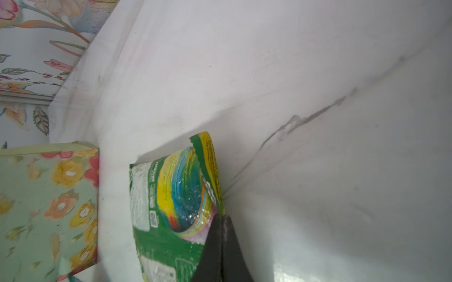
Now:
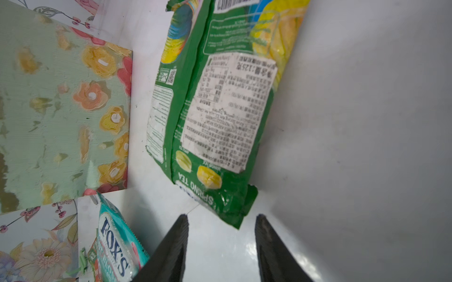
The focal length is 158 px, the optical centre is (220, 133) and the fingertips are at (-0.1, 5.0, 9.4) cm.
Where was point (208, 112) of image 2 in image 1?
out of view
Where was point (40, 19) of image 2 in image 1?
[12, 161]
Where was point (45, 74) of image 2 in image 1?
[18, 208]
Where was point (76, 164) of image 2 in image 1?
[49, 265]
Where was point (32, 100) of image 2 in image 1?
[7, 233]
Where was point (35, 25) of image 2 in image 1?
[8, 169]
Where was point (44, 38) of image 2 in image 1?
[16, 177]
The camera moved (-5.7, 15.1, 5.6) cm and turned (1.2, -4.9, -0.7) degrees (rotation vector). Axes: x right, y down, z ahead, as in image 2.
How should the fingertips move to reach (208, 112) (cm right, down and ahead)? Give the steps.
In image 1: out of view, so can't triangulate
Depth by eye ~ 9.8 cm
Right of the camera = (x - centre x) * depth / focal length = (208 - 220) * 9.8 / 158 = -0.7 cm
Down from the camera = (y - centre y) * depth / focal length = (112 - 133) * 9.8 / 158 = -1.3 cm
Offset = (right, down, depth) - fingertips = (-0.7, -1.3, 9.8) - (-0.1, 5.0, 9.4) = (-0.6, -6.3, 0.4) cm
Between the fingers? no
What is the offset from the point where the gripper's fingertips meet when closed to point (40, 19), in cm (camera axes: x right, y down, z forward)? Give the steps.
In image 1: (12, 161)
Lens distortion: small
With the camera's turn undone = (12, 161) rotated by (-1.2, 4.9, 0.7) degrees = (44, 159)
Disparity in y = 159 - 19 = 140 px
Pixels from centre = 159 - 133 = 26 px
Depth = (focal length * move down - pixels from centre * move ahead) / disparity = (158 * 15.1 - 26 * 5.6) / 140 = (2385.8 - 145.6) / 140 = 2240.2 / 140 = 16.0 cm
Right of the camera ~ -18.3 cm
Down from the camera ~ -10.9 cm
Offset = (right, down, depth) - fingertips = (-18.3, -10.9, 16.0) - (-0.1, 5.0, 9.4) = (-18.2, -15.9, 6.6) cm
Between the fingers? no
